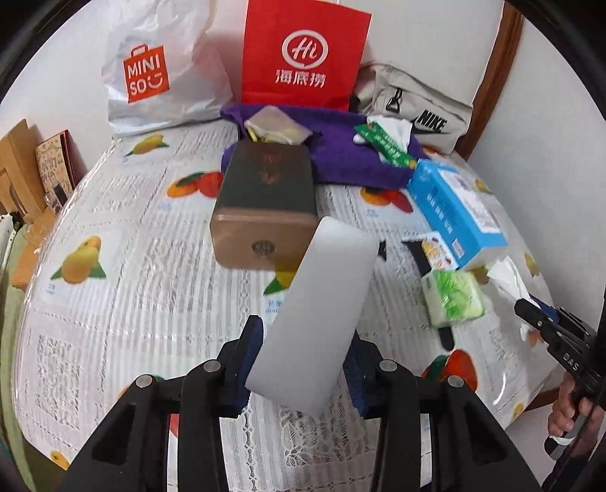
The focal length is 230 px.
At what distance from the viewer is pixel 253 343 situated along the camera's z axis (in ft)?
0.30

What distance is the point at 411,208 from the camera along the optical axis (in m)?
0.30

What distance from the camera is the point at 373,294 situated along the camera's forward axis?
0.684ft

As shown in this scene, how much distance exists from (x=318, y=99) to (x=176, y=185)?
0.34 meters

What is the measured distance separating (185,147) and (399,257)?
346 mm

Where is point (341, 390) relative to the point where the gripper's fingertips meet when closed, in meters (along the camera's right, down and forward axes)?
(0.032, 0.062, 0.025)

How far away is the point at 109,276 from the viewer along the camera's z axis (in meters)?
0.17

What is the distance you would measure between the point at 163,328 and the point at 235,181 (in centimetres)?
13.2

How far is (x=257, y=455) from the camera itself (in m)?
0.12

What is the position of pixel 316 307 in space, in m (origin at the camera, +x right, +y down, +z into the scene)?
(0.006, 0.016, 0.083)

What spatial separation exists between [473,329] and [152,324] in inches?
12.59

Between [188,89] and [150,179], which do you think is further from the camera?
[188,89]

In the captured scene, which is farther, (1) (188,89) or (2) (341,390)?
(1) (188,89)

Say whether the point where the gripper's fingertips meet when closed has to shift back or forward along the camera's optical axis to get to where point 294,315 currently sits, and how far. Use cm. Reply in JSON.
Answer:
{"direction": "back", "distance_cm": 5.0}

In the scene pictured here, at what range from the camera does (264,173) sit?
7.22 inches

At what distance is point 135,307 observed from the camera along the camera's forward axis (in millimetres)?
161

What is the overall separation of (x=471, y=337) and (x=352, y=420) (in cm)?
16.3

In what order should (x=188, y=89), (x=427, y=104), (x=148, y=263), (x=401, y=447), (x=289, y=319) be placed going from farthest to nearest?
(x=427, y=104)
(x=188, y=89)
(x=148, y=263)
(x=289, y=319)
(x=401, y=447)

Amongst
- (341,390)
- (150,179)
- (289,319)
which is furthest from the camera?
(150,179)

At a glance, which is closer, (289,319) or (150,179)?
(289,319)

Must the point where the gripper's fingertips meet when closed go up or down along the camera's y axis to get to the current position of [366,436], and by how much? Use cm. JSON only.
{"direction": "down", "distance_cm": 9.7}

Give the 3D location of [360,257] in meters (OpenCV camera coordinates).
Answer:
(0.026, -0.002, 0.096)

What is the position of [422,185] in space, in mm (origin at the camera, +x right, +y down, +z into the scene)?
(175, -110, 285)

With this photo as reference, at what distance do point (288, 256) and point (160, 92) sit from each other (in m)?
0.36

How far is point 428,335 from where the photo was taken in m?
0.19

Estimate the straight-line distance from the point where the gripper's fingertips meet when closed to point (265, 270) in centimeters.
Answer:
8.4

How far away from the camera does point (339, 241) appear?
9.7cm
